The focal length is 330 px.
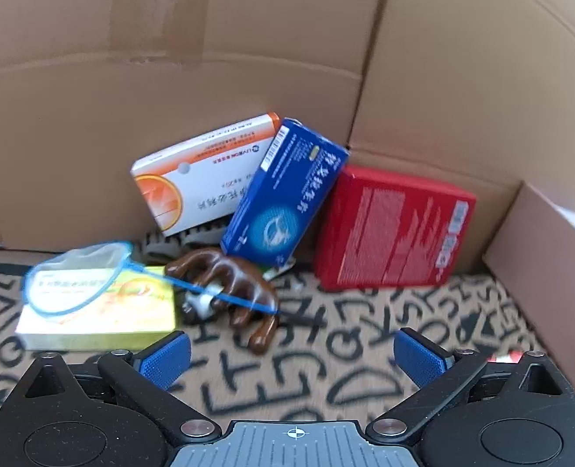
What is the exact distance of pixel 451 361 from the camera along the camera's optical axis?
0.294 ft

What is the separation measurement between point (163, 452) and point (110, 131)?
0.23 metres

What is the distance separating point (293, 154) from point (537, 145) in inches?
11.29

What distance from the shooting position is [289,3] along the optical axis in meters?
0.19

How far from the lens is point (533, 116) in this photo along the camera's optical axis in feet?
0.85

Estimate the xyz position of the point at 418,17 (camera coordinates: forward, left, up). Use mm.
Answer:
(202, -101, 173)

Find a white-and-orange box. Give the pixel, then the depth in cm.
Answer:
[201,176], 23.3 cm

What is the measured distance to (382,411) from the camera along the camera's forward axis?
183mm

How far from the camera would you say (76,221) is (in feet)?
0.80

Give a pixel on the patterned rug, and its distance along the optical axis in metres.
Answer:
(324, 364), 0.211 metres

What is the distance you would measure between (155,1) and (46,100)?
0.356 ft

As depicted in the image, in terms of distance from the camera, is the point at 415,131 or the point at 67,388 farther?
the point at 415,131

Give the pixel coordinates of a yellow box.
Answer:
(105, 311)

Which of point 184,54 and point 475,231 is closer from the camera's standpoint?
point 184,54

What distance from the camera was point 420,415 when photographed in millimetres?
60

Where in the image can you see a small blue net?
[79, 279]

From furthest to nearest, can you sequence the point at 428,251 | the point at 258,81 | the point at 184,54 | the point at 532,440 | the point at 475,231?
the point at 475,231 → the point at 428,251 → the point at 258,81 → the point at 184,54 → the point at 532,440

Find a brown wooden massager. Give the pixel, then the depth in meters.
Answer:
[232,290], 0.231 meters

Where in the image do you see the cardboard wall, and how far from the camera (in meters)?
(149, 88), 0.203 meters

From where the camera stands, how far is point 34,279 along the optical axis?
194 mm

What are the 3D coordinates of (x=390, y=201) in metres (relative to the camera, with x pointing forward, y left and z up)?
(0.243, -0.079, 0.025)

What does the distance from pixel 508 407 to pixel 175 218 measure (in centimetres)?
24.2

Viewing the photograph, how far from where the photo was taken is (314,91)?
0.23 m
